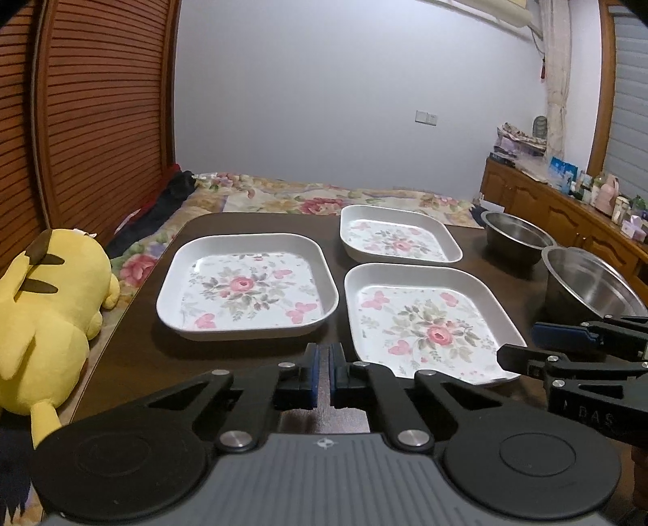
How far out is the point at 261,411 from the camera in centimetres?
7.1

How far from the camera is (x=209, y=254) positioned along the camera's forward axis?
0.305 m

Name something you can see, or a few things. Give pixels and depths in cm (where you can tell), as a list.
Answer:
- wooden cabinet (567, 214): 123.5 cm
- floral cover (307, 194): 133.8 cm
- yellow plush toy (44, 316)

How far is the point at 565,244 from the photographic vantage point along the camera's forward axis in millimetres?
1259

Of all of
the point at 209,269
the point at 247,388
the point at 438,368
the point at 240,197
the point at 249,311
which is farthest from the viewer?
the point at 240,197

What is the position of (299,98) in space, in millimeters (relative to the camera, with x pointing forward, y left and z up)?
(1784, 198, 1246)

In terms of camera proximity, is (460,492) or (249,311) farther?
(249,311)

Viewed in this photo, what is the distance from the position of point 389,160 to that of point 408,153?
16.5 centimetres

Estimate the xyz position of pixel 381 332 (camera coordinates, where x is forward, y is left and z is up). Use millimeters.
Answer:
(233, -42, -41)

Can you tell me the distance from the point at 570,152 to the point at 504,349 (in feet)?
7.484

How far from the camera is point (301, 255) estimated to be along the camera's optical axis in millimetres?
315

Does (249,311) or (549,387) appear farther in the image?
(249,311)

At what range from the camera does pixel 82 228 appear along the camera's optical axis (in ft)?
2.028

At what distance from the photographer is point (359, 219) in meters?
0.425

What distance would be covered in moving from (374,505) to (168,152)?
54.69 inches

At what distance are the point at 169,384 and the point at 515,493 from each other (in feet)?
0.654

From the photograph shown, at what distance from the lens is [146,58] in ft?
2.338

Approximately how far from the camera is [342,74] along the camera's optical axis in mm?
1704
